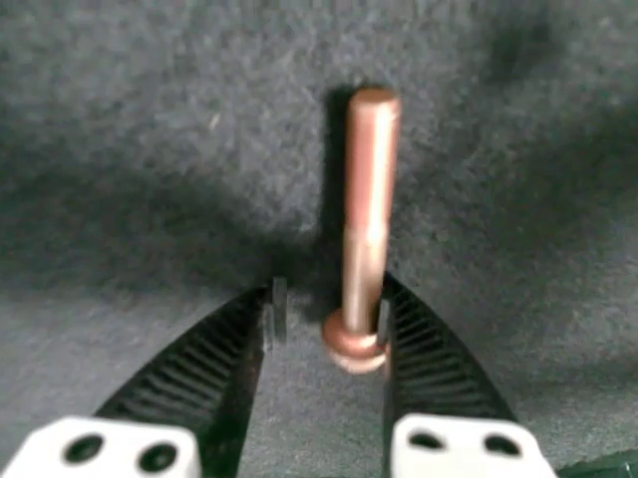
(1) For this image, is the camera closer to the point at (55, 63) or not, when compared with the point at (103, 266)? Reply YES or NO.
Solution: YES
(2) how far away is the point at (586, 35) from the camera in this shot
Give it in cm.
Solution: ~8.1 cm
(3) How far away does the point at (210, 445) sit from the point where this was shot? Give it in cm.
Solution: ~8.0 cm
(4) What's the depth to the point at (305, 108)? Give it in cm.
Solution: ~9.0 cm
